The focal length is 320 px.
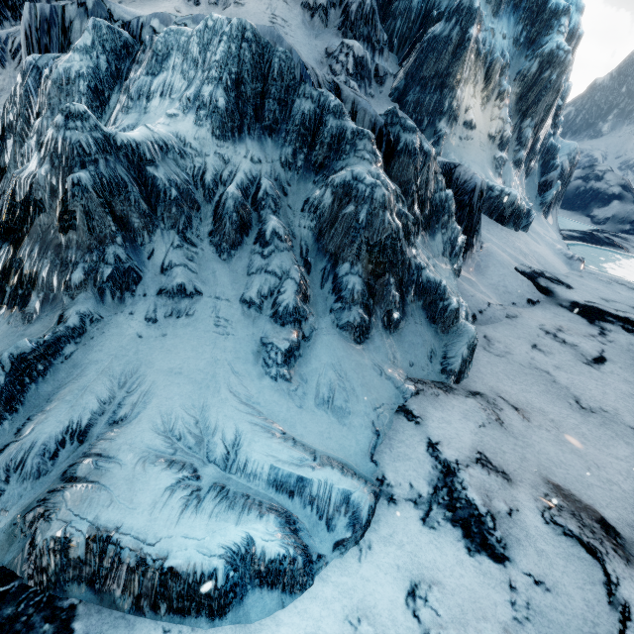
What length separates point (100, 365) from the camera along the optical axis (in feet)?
12.9

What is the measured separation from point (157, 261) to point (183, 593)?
401 cm

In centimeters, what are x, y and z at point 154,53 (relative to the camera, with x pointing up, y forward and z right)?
(507, 611, -314)

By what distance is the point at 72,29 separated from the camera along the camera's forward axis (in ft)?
22.1

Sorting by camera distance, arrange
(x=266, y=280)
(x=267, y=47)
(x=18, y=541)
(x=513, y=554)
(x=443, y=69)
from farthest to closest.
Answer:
(x=443, y=69), (x=267, y=47), (x=266, y=280), (x=513, y=554), (x=18, y=541)

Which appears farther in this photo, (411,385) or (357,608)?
(411,385)

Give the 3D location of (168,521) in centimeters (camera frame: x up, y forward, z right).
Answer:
(-178, 276, -129)

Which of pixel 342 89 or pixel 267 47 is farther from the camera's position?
pixel 342 89

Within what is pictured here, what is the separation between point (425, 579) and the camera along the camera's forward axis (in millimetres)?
3328

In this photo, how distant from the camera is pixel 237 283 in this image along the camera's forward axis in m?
5.10

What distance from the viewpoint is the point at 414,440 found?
4715 mm

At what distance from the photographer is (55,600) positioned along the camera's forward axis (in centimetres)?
273

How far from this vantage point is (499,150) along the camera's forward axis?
653 inches

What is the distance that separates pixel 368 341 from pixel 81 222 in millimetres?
4685

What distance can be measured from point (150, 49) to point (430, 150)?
6.51 metres

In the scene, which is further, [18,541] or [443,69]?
[443,69]

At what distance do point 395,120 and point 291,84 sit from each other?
285cm

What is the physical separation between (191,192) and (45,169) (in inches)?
71.5

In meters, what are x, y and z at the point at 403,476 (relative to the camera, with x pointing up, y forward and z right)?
(-2.14, 4.23, 1.16)

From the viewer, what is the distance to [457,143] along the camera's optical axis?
15.7 m

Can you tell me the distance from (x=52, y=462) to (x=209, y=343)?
204cm

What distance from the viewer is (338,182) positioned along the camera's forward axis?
229 inches

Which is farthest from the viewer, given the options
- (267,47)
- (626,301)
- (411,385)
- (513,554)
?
(626,301)
